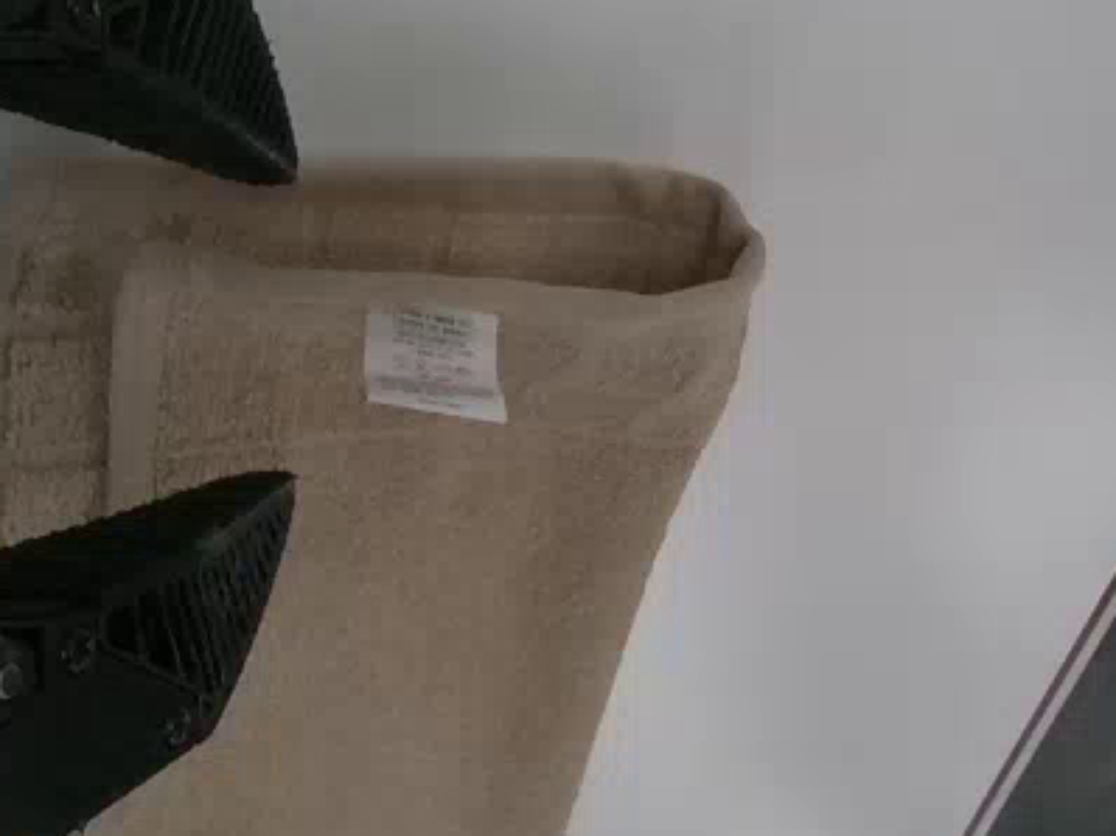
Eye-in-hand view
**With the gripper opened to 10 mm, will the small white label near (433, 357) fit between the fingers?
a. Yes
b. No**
b. No

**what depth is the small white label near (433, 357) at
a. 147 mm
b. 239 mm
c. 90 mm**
b. 239 mm

